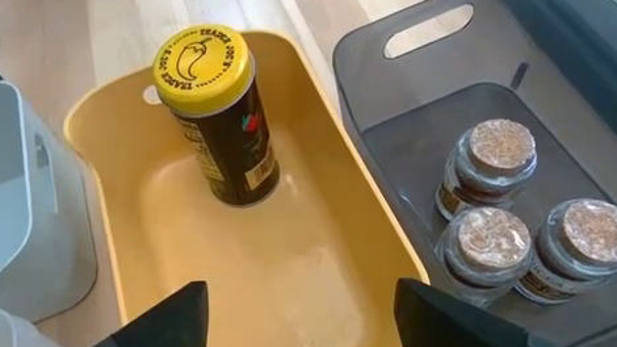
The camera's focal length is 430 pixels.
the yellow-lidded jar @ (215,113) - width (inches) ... 1.7
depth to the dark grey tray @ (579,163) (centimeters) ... 26.6
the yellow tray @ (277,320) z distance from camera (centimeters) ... 25.5
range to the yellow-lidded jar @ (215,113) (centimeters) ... 20.5
